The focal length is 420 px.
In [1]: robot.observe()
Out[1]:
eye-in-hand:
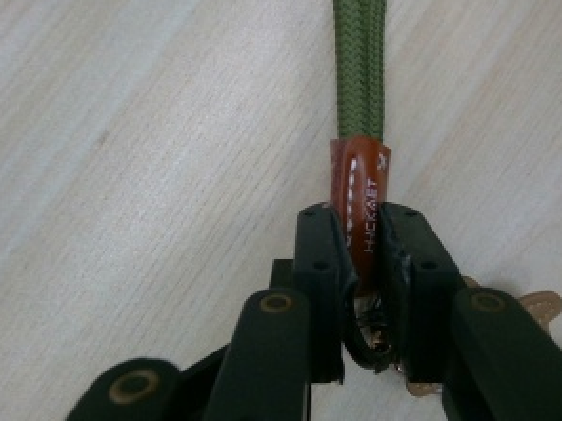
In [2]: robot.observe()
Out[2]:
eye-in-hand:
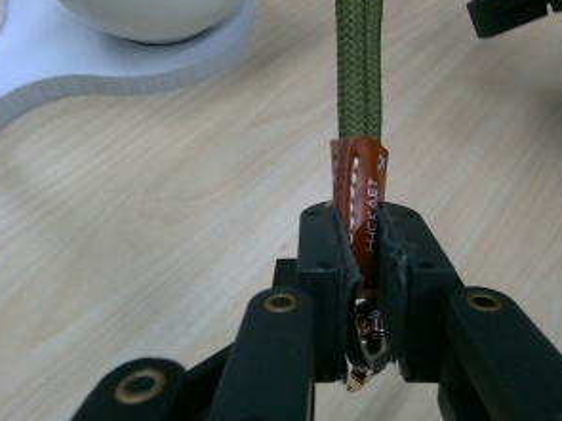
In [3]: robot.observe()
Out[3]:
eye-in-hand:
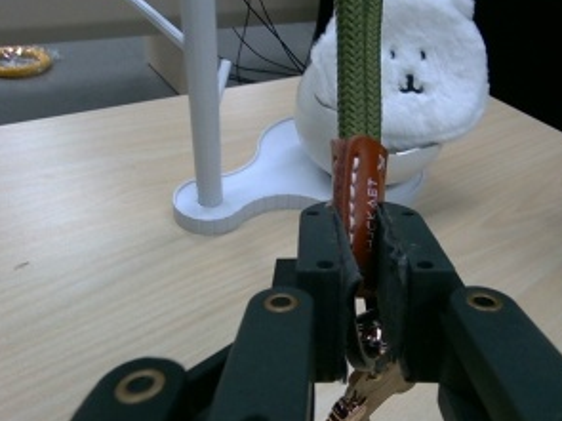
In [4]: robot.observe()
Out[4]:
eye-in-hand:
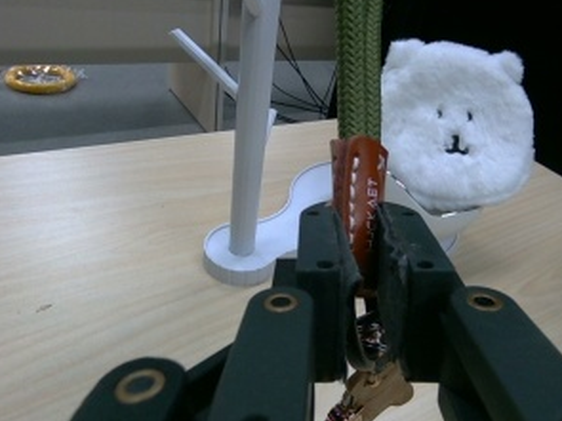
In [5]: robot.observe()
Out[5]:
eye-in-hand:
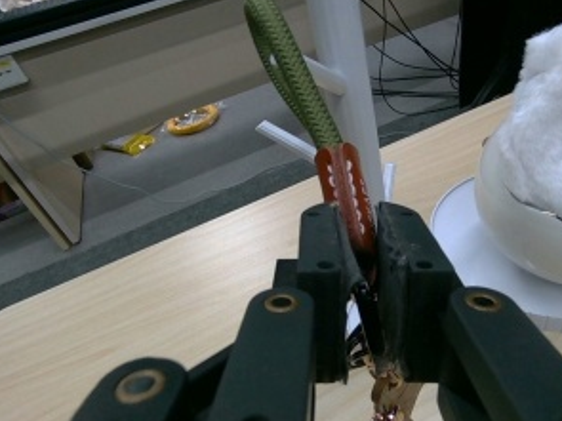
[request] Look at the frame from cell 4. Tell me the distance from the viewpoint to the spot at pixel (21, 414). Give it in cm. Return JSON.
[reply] {"estimate_cm": 22.6}
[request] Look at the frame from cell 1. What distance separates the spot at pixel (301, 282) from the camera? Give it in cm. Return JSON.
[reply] {"estimate_cm": 7.6}
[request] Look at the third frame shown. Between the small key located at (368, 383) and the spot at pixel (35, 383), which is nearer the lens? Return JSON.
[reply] {"estimate": "small key located at (368, 383)"}
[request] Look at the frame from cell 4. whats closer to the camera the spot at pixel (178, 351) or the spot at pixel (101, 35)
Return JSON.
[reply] {"estimate": "spot at pixel (178, 351)"}
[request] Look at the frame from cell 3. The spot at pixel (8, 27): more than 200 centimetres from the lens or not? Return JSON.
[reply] {"estimate": false}
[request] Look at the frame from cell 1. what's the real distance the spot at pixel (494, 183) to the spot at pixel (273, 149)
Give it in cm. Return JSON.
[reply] {"estimate_cm": 6.7}
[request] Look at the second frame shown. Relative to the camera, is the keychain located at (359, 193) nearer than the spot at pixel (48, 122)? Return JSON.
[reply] {"estimate": true}
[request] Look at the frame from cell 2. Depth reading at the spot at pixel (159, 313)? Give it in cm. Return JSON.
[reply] {"estimate_cm": 20.2}
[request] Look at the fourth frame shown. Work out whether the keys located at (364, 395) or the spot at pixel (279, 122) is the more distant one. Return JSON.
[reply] {"estimate": "spot at pixel (279, 122)"}
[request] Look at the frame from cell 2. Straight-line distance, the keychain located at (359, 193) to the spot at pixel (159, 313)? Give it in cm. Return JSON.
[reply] {"estimate_cm": 13.7}
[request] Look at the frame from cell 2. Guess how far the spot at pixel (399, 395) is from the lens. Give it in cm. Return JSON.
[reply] {"estimate_cm": 18.4}
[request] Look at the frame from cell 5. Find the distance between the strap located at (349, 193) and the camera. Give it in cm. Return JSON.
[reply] {"estimate_cm": 10.8}
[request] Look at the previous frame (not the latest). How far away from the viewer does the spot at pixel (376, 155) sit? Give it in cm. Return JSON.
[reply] {"estimate_cm": 10.6}
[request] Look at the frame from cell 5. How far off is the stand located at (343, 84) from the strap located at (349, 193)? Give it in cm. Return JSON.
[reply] {"estimate_cm": 7.4}
